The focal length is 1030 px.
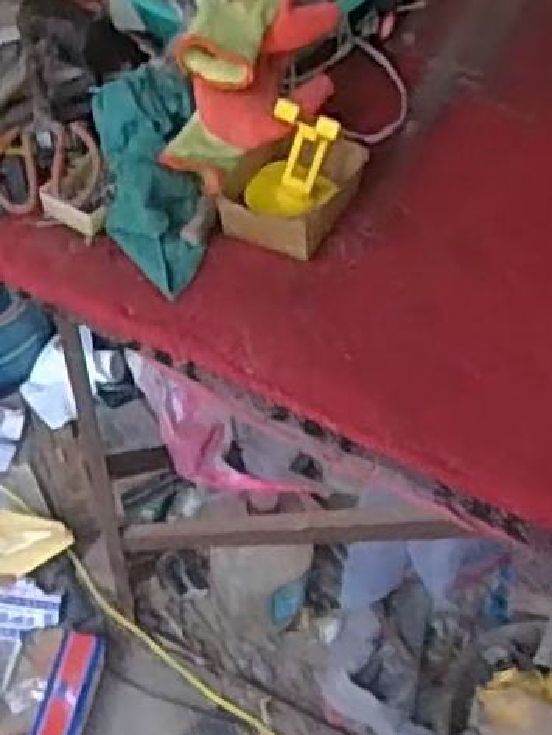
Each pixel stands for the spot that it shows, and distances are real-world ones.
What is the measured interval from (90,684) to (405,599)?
519 millimetres

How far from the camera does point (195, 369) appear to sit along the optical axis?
0.978m

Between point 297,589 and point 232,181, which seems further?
point 297,589

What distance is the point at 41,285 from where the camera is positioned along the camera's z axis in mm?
1038

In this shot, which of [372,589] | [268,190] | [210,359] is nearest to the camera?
[210,359]

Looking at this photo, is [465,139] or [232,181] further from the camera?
[465,139]

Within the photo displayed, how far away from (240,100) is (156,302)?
0.718 feet

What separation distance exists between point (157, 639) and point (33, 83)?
903 millimetres

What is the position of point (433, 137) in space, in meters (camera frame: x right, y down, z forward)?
(0.171, -0.248, 1.160)

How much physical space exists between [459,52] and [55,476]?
100.9 centimetres

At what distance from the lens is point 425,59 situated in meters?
1.241

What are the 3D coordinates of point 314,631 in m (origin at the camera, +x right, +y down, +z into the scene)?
(0.063, 0.430, 1.652)

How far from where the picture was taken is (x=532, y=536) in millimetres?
872

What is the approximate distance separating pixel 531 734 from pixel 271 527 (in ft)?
1.711

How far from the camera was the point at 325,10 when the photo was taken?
3.677 feet

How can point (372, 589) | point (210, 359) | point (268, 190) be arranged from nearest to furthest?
point (210, 359)
point (268, 190)
point (372, 589)

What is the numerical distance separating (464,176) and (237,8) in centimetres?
29.7

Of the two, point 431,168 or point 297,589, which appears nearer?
point 431,168

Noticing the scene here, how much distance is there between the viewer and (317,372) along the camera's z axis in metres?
0.981

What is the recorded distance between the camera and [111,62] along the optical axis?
1.137 metres

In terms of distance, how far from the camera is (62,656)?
1.554 metres

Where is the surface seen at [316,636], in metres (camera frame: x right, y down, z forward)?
(0.066, 0.438, 1.651)

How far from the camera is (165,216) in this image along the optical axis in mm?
1040
